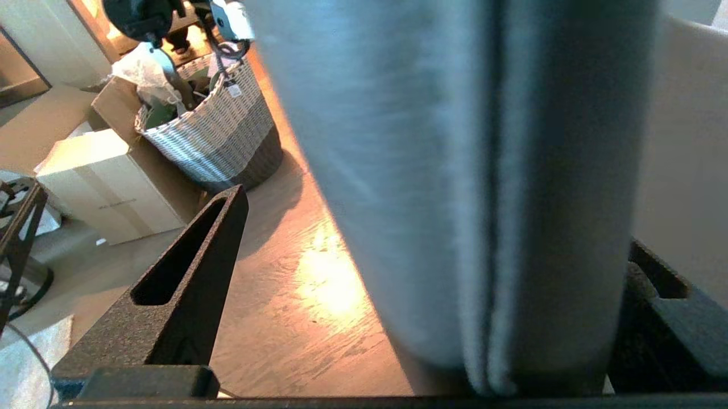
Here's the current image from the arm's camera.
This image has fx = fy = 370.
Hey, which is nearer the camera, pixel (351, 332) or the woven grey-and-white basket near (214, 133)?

pixel (351, 332)

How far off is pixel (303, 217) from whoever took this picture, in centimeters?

113.3

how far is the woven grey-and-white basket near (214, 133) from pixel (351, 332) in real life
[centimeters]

68.4

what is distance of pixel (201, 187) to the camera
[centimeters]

126.2

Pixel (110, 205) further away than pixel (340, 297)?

Yes.

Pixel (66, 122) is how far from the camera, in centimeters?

116.6

